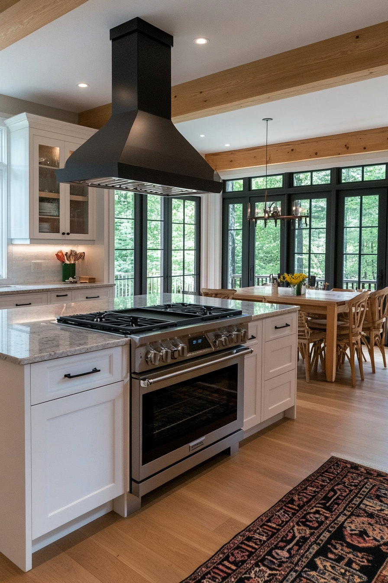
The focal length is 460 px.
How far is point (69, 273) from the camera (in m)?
5.312
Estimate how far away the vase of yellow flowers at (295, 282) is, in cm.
528.9
